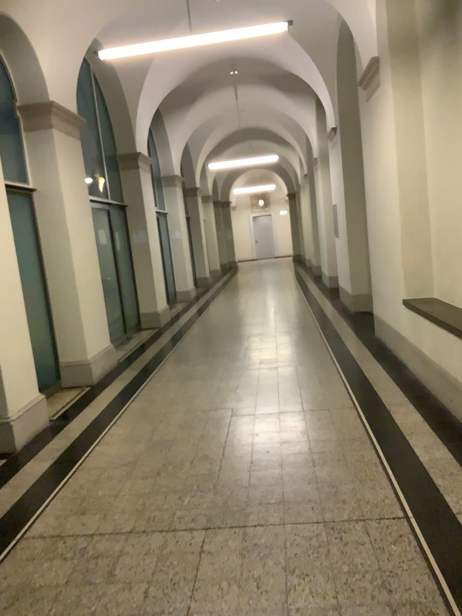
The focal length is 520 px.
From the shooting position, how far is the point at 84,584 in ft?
7.59

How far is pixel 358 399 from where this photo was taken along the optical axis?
169 inches

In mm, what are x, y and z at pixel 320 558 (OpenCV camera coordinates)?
(406, 1158, 2326)

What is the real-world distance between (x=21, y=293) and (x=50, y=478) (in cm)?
171

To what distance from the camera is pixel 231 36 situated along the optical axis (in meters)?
3.96

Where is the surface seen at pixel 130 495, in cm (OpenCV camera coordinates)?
(-59, 115, 306)

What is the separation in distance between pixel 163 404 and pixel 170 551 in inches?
89.1

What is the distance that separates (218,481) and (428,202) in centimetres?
319

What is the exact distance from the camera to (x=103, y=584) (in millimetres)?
2301

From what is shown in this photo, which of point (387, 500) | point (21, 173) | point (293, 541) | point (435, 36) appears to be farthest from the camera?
point (21, 173)

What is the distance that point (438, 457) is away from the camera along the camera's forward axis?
124 inches

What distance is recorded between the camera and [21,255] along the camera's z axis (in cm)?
452

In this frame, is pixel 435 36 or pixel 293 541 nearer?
pixel 293 541

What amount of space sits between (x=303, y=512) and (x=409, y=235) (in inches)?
122

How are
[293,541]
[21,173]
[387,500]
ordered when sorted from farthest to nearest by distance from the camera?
[21,173]
[387,500]
[293,541]

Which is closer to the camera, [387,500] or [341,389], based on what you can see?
[387,500]

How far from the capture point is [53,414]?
184 inches

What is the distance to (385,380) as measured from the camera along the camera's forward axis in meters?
4.68

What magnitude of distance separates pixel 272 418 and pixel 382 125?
2.95 metres

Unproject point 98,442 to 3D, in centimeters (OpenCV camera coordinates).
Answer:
(-100, 108, 393)

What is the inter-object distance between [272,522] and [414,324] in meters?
2.57

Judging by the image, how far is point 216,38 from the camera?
13.0 feet
